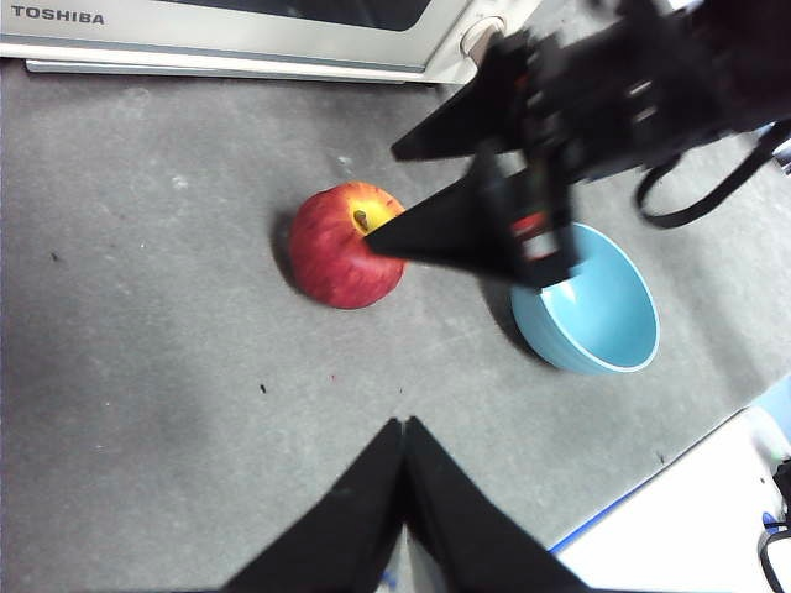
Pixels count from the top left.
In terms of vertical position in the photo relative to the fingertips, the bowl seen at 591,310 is further up.
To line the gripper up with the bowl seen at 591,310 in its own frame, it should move 15.5 centimetres right and 10.4 centimetres down.
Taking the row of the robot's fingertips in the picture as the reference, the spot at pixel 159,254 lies above it.
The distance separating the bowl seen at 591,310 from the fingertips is 38.0 centimetres.
